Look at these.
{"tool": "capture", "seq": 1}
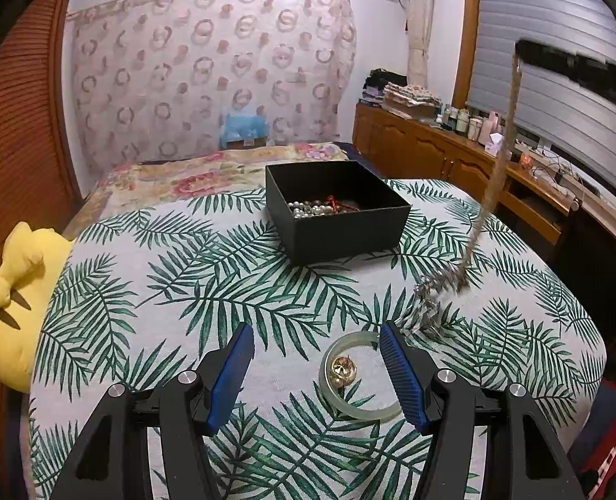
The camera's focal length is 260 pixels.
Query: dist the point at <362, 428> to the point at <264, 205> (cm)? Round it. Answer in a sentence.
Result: As the crow flies, the point at <362, 428> to the point at <264, 205> is 29cm.
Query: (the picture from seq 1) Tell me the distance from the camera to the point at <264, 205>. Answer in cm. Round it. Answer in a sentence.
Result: The depth of the point at <264, 205> is 34cm.
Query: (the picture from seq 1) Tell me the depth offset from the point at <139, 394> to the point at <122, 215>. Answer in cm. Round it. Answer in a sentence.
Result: Relative to the camera, the point at <122, 215> is deeper than the point at <139, 394> by 25cm.
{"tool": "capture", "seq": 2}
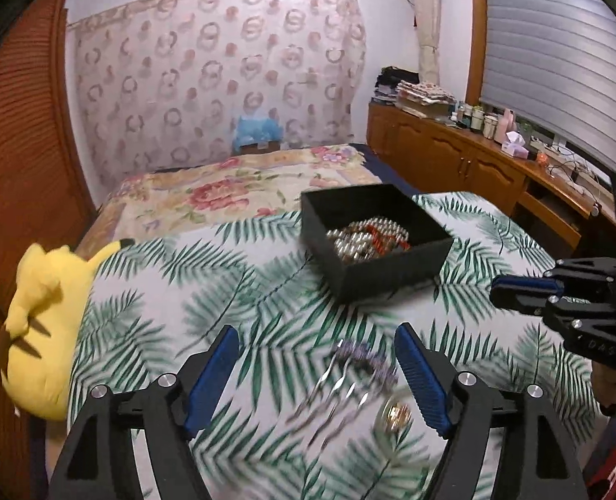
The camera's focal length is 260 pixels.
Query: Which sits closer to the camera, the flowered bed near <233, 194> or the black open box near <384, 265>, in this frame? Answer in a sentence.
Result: Of the two, the flowered bed near <233, 194> and the black open box near <384, 265>, the one nearest the camera is the black open box.
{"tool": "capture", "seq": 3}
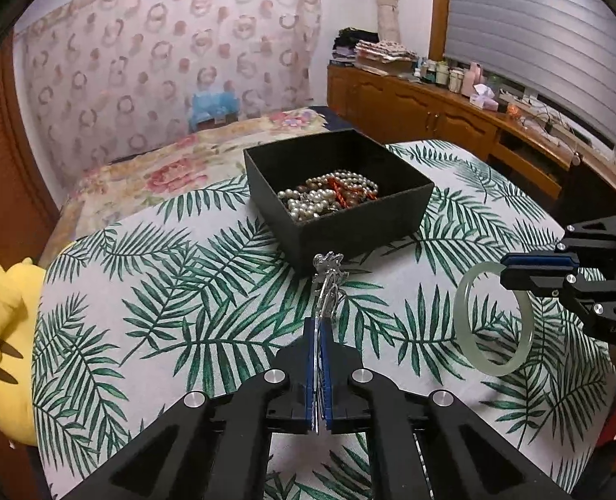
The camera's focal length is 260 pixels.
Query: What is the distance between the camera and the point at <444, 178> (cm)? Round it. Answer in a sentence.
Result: The z-distance from the camera to the point at <444, 178> is 31cm.
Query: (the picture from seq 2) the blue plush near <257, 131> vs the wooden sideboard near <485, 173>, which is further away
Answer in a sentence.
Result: Comparing how far the blue plush near <257, 131> and the wooden sideboard near <485, 173> are from the camera, the farther is the blue plush.
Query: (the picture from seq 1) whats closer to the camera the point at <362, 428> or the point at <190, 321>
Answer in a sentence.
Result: Depth-wise, of the point at <362, 428> and the point at <190, 321>, the nearer is the point at <362, 428>.
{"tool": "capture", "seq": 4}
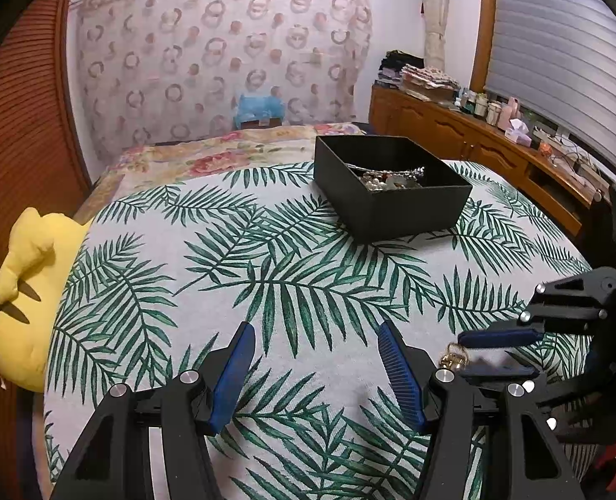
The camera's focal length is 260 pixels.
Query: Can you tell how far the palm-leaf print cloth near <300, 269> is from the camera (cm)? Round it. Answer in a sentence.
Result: The palm-leaf print cloth near <300, 269> is at a depth of 20cm.
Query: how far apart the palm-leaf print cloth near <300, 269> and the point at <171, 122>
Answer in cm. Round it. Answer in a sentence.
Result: Measured point to point, the palm-leaf print cloth near <300, 269> and the point at <171, 122> are 203cm apart.
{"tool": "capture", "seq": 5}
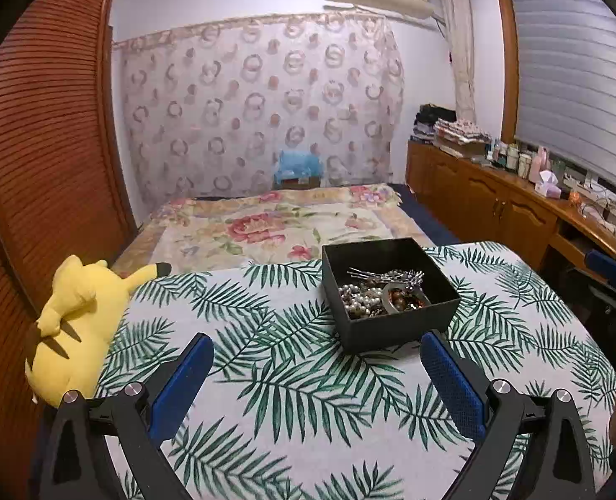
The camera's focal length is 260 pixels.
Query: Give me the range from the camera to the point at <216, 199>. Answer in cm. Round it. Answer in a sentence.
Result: The scene depth at the point at <216, 199> is 142cm.
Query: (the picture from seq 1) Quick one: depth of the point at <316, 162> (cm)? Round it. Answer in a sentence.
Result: The picture puts the point at <316, 162> at a depth of 32cm.
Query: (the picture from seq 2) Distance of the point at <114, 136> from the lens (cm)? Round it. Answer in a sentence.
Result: From the lens, the point at <114, 136> is about 144cm away.
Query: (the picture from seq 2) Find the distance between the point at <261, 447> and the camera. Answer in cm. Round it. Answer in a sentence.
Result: The point at <261, 447> appears at a camera distance of 14cm.
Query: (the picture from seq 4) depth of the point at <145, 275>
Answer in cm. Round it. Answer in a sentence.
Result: The picture puts the point at <145, 275> at a depth of 19cm.
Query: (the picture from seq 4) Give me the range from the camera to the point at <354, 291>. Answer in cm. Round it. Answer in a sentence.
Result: The camera sees the point at <354, 291> at a depth of 19cm.
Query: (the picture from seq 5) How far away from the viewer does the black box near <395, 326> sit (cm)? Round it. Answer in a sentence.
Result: From the lens, the black box near <395, 326> is about 23cm away.
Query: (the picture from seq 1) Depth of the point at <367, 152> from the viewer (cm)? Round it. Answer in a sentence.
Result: The point at <367, 152> sits 207cm from the camera.
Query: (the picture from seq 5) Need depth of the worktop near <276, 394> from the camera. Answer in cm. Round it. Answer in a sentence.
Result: In camera coordinates, the worktop near <276, 394> has a depth of 21cm.
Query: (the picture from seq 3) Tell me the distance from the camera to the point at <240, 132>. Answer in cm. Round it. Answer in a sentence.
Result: From where the picture was taken, the point at <240, 132> is about 115cm away.
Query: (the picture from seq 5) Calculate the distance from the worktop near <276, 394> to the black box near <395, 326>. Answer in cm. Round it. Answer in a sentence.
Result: The vector from the worktop near <276, 394> to the black box near <395, 326> has a length of 13cm.
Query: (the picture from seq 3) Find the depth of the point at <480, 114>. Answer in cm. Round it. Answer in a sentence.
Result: The point at <480, 114> has a depth from the camera of 91cm.
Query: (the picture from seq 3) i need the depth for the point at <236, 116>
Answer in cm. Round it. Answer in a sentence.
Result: The camera is separated from the point at <236, 116> by 169cm.
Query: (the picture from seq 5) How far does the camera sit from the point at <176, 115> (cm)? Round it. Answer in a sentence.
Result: Seen from the camera, the point at <176, 115> lies at a depth of 164cm.
